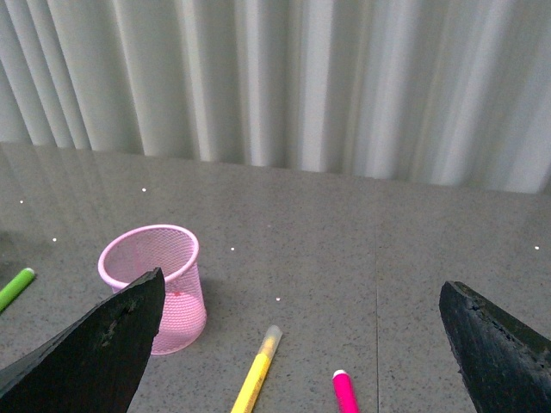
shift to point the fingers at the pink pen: 5 centimeters right; 21 centimeters down
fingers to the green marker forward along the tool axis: 24 centimeters
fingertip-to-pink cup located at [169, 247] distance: 28 centimeters
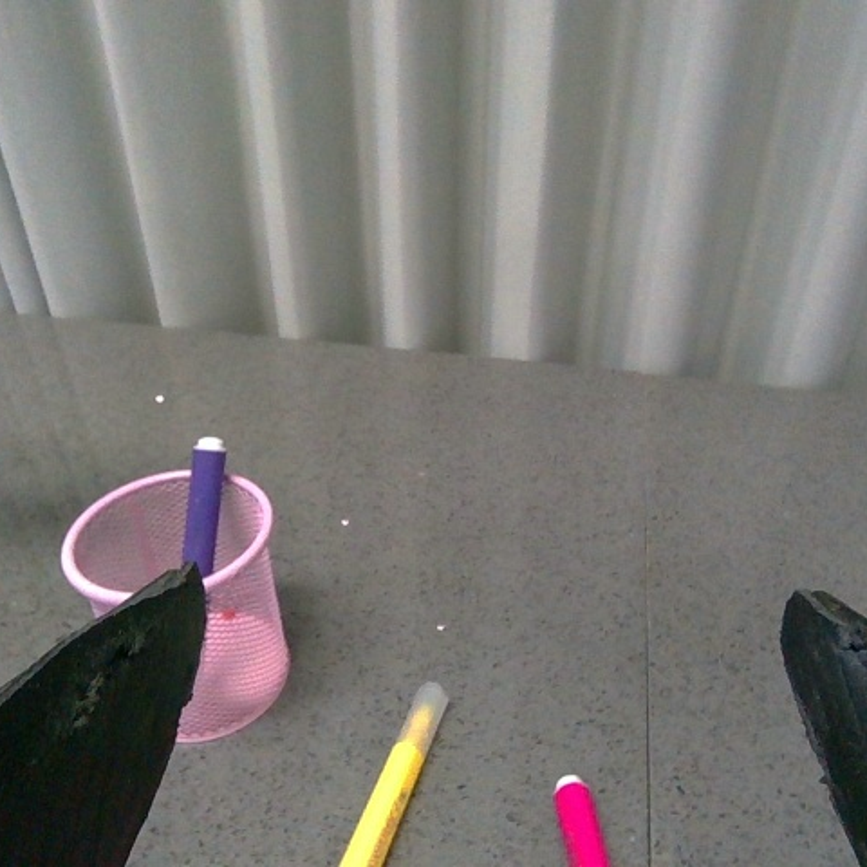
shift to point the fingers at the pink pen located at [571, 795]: 5 centimeters right; 21 centimeters down
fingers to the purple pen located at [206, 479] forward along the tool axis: 20 centimeters
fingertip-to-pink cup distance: 29 centimeters
